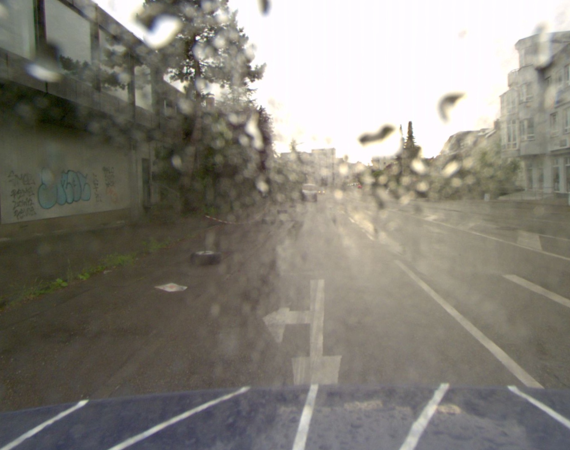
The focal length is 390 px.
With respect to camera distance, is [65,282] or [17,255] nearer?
[65,282]

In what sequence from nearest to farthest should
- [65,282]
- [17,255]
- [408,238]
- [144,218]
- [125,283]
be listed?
[65,282] → [125,283] → [17,255] → [408,238] → [144,218]

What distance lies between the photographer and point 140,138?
16.1 m

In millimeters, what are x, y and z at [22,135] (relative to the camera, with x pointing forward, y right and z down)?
(11342, -7312, -2574)

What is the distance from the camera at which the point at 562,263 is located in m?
7.25

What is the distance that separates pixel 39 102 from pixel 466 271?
1092 centimetres

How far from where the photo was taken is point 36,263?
8627mm

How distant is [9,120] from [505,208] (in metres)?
24.1

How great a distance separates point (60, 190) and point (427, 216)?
1545cm

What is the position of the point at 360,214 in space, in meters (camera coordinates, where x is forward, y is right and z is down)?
(22.29, 4.52, -0.63)

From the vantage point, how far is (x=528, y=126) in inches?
1095

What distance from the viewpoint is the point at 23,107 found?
9861 millimetres

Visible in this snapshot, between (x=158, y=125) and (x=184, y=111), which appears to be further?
(x=184, y=111)

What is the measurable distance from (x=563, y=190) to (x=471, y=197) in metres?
12.9

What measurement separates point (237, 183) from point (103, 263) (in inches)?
801

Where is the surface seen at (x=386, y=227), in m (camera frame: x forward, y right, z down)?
(14.65, 3.98, 0.09)

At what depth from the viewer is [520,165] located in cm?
3617

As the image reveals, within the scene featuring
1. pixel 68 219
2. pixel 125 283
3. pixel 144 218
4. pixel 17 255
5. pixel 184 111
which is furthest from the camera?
pixel 184 111

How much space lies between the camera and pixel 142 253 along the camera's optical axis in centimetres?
1003

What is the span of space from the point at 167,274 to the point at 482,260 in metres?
6.48

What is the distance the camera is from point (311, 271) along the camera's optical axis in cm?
787

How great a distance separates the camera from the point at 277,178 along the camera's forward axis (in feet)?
149

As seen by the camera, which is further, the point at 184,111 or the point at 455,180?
the point at 455,180
